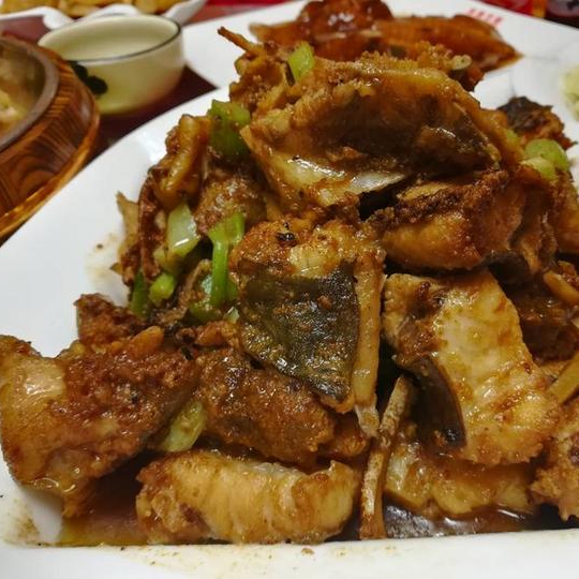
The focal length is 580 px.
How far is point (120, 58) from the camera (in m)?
0.473
